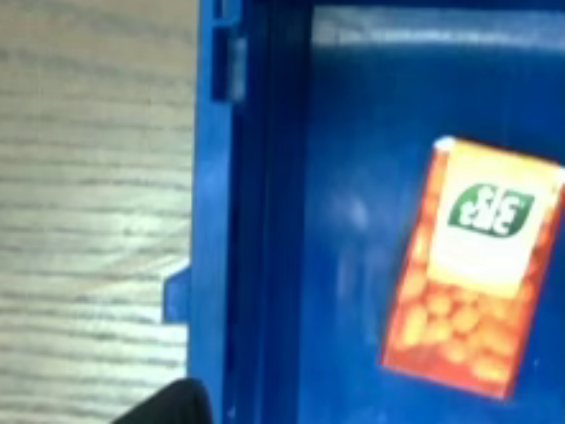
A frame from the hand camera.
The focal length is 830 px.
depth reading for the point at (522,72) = 22.6 cm
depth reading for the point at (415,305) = 20.9 cm
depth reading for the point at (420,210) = 23.1 cm
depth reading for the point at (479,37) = 22.7 cm
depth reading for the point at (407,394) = 23.3 cm
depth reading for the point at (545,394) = 22.7 cm
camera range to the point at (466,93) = 22.9 cm
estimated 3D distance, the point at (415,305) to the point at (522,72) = 7.3 cm
